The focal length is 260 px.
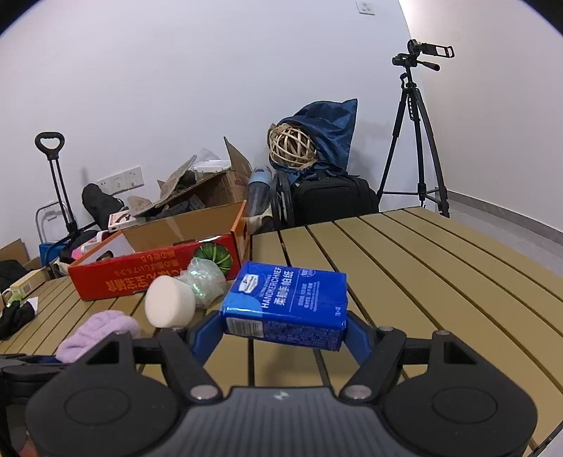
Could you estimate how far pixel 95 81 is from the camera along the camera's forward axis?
0.806 meters

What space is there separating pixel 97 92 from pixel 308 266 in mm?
1295

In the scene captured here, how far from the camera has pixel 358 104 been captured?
1.010m

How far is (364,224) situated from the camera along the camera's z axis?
506mm

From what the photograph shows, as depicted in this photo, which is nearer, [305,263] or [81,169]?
[305,263]

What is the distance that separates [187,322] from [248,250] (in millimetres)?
206

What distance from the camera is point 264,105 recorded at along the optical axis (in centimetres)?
98.0

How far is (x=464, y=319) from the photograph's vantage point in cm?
20.7

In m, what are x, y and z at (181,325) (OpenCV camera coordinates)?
(-0.114, 0.081, 0.272)

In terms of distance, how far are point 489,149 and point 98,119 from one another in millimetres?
2645

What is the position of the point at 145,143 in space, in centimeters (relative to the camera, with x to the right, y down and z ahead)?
(-60.7, -48.9, 96.8)

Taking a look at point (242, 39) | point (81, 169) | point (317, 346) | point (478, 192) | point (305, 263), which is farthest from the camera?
point (478, 192)

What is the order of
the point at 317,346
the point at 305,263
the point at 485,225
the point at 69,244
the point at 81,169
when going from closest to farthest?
1. the point at 317,346
2. the point at 305,263
3. the point at 69,244
4. the point at 81,169
5. the point at 485,225

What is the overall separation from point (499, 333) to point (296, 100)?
1.101 metres

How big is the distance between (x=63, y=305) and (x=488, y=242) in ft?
2.613

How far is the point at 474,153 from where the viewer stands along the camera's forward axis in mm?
1705

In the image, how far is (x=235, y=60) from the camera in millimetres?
891

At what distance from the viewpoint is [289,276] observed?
6.26 inches

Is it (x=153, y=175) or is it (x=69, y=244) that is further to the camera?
(x=153, y=175)

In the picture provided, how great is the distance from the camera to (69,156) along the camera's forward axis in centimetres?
91.1

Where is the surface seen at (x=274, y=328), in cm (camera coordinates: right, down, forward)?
(-0.4, 3.9, 13.2)

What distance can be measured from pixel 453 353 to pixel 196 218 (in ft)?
1.860
